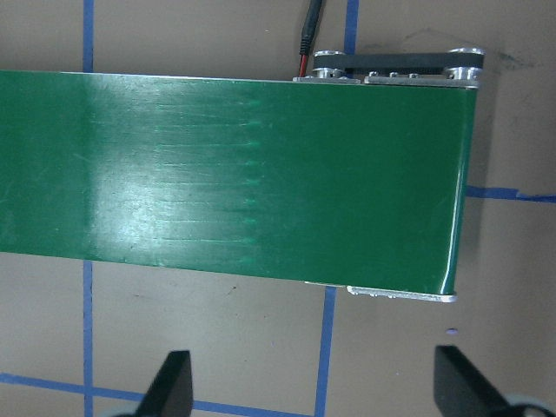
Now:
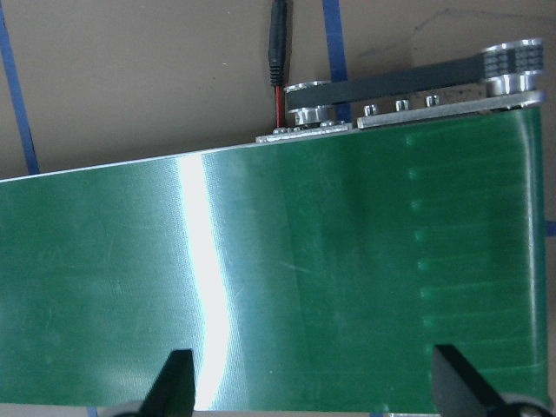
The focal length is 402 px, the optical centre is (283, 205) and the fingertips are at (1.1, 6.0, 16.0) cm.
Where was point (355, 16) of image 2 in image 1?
[368, 19]
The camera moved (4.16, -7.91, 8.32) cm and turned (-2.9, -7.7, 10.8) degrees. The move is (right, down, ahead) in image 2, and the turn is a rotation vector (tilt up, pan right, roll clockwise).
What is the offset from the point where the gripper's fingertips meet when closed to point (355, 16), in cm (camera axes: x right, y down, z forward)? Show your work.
In image 1: (368, 19)
Lens distortion: small
With the camera's turn undone = (368, 19) rotated by (2.9, 7.7, -10.8) degrees = (388, -32)
Parallax in y = -32 - 16 = -48 px
Pixels from centre = -32 - 205 = -237 px
Depth = (focal length · move down - pixels from centre · move ahead) / parallax = (402 · (-7.91) - (-237) · 8.32) / (-48) = (-3179.82 - (-1971.84)) / (-48) = -1207.98 / (-48) = 25.2 cm
Right of the camera = (x - centre x) · depth / focal length = (355 - 283) · 25.2 / 402 = 4.5 cm
Down from the camera = (y - centre y) · depth / focal length = (16 - 205) · 25.2 / 402 = -11.8 cm
Offset = (right, down, depth) - fingertips = (4.5, -11.8, 25.2) - (1.1, 6.0, 16.0) = (3.4, -17.8, 9.2) cm
Between the fingers? no
